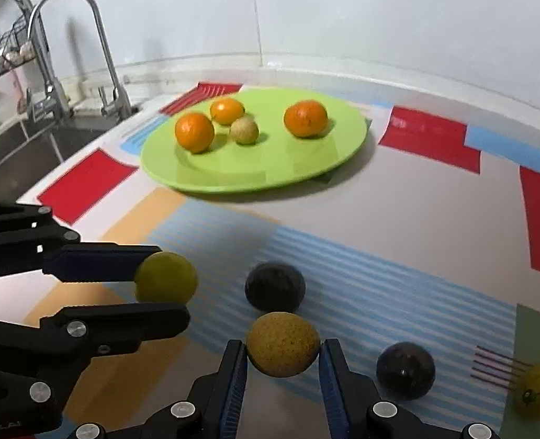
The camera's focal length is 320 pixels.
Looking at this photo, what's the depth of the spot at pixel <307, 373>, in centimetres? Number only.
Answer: 13.9
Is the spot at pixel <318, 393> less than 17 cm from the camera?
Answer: yes
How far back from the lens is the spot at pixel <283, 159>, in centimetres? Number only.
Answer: 27.5
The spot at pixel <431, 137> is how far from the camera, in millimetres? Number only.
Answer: 294
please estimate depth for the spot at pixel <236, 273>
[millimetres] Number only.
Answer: 191
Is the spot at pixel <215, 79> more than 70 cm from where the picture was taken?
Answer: no
